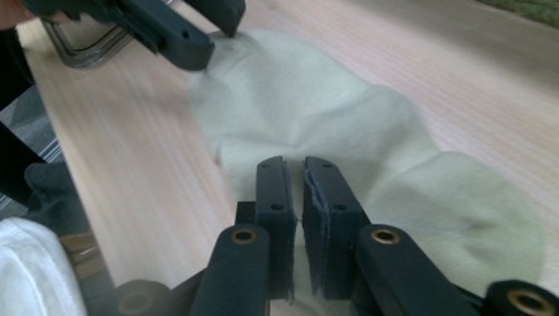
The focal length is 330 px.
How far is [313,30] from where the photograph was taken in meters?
0.169

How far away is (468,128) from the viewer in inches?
4.80

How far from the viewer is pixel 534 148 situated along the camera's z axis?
0.112 m

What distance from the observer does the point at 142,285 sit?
59mm

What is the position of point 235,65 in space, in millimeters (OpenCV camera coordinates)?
(-23, -49, 171)

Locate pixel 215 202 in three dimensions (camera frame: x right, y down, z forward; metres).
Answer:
(-0.028, 0.020, 0.143)

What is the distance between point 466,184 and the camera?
11.3 cm

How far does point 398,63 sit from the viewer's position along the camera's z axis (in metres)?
0.144

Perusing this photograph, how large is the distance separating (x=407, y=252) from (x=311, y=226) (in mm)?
27

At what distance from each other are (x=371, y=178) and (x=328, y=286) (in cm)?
3.9

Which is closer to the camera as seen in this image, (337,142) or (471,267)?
(471,267)

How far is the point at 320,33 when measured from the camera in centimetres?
16.6

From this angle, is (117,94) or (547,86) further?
(117,94)

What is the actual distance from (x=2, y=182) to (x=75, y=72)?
0.893ft

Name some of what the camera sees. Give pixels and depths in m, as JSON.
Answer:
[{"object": "sock", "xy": [338, 125], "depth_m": 0.120}]

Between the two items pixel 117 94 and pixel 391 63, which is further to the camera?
pixel 117 94

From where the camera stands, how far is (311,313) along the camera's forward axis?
0.108m

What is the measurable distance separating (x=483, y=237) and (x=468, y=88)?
58 mm
